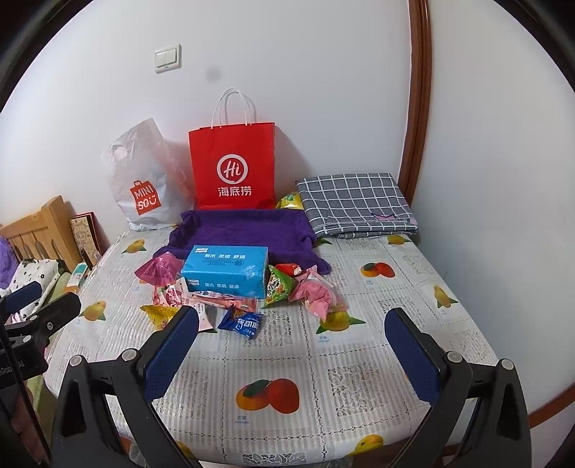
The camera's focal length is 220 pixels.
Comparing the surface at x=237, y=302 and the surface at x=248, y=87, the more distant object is the surface at x=248, y=87.
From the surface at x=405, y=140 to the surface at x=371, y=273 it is 53 centimeters.
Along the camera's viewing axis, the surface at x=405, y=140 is 65 centimeters out.
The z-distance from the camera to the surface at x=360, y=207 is 64 centimeters.
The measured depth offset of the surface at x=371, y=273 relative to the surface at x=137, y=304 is 10 centimeters.
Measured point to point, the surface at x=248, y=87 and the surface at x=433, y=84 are 59 centimeters apart.
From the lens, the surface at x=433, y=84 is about 46 centimeters away.
